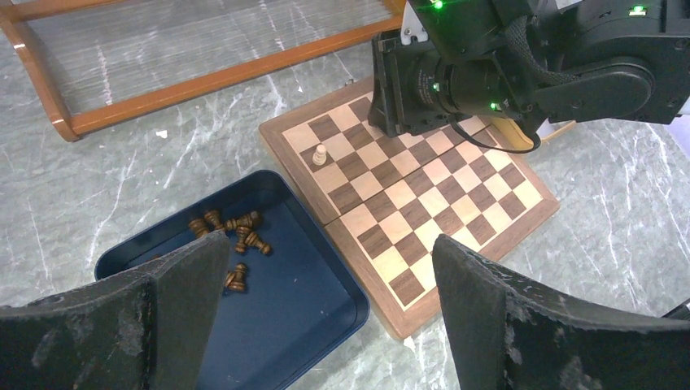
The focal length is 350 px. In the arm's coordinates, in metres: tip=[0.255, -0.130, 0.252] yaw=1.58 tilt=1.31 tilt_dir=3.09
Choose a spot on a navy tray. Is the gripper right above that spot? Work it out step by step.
Navy tray: at (283, 322)
Where the gripper would land: (287, 306)
Error right in the picture ≈ -0.002 m
Error up in the picture ≈ -0.017 m
Picture right, in the arm's axes = (cos(yaw), sin(yaw)) = (cos(1.58), sin(1.58)) = (-0.009, 1.000)
Picture up, in the arm's axes = (-sin(yaw), cos(yaw)) = (-1.000, -0.009)
Move = error right · picture right + error up · picture up = -0.002 · (-0.009, 1.000) + (-0.017) · (-1.000, -0.009) = (0.017, -0.002) m
New position = tip + move = (0.255, -0.130) + (0.017, -0.002) = (0.272, -0.132) m
Distance to move = √(0.017² + (-0.002)²) = 0.017 m
Lined up (within 0.02 m)? 0.017 < 0.02, so yes
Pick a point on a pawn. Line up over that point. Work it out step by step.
Pawn: at (252, 240)
Where the gripper would land: (287, 306)
Error right in the picture ≈ -0.042 m
Error up in the picture ≈ 0.064 m
Picture right, in the arm's axes = (cos(yaw), sin(yaw)) = (cos(1.58), sin(1.58)) = (-0.009, 1.000)
Picture up, in the arm's axes = (-sin(yaw), cos(yaw)) = (-1.000, -0.009)
Move = error right · picture right + error up · picture up = -0.042 · (-0.009, 1.000) + 0.064 · (-1.000, -0.009) = (-0.064, -0.043) m
New position = tip + move = (0.255, -0.130) + (-0.064, -0.043) = (0.191, -0.173) m
Distance to move = √((-0.064)² + (-0.043)²) = 0.077 m
Lined up already (within 0.02 m)? 0.077 ≥ 0.02, so no
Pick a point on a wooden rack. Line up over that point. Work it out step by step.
Wooden rack: at (77, 125)
Where the gripper would land: (287, 306)
Error right in the picture ≈ -0.236 m
Error up in the picture ≈ 0.173 m
Picture right, in the arm's axes = (cos(yaw), sin(yaw)) = (cos(1.58), sin(1.58)) = (-0.009, 1.000)
Picture up, in the arm's axes = (-sin(yaw), cos(yaw)) = (-1.000, -0.009)
Move = error right · picture right + error up · picture up = -0.236 · (-0.009, 1.000) + 0.173 · (-1.000, -0.009) = (-0.171, -0.238) m
New position = tip + move = (0.255, -0.130) + (-0.171, -0.238) = (0.084, -0.368) m
Distance to move = √((-0.171)² + (-0.238)²) = 0.293 m
Lined up already (within 0.02 m)? 0.293 ≥ 0.02, so no
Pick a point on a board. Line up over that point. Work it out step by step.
Board: at (406, 188)
Where the gripper would land: (287, 306)
Error right in the picture ≈ 0.130 m
Error up in the picture ≈ 0.137 m
Picture right, in the arm's axes = (cos(yaw), sin(yaw)) = (cos(1.58), sin(1.58)) = (-0.009, 1.000)
Picture up, in the arm's axes = (-sin(yaw), cos(yaw)) = (-1.000, -0.009)
Move = error right · picture right + error up · picture up = 0.130 · (-0.009, 1.000) + 0.137 · (-1.000, -0.009) = (-0.138, 0.129) m
New position = tip + move = (0.255, -0.130) + (-0.138, 0.129) = (0.117, -0.001) m
Distance to move = √((-0.138)² + 0.129²) = 0.189 m
Lined up already (within 0.02 m)? 0.189 ≥ 0.02, so no
